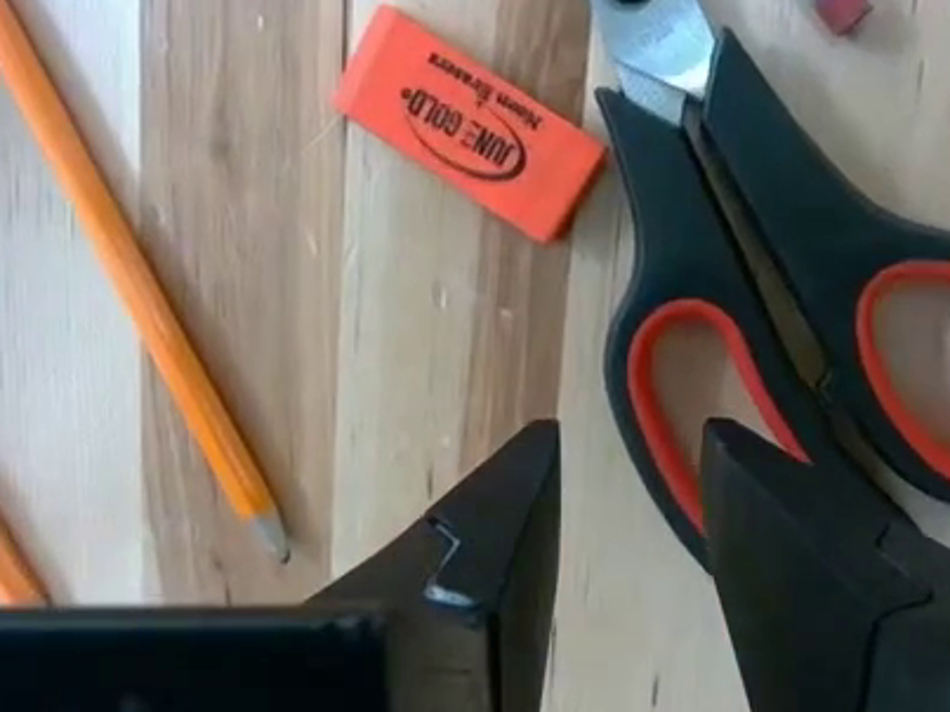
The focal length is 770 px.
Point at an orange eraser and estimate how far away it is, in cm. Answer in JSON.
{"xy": [470, 121], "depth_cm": 12.9}
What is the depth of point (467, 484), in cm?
8.2
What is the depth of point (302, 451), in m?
0.153
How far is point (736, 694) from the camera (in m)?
0.145
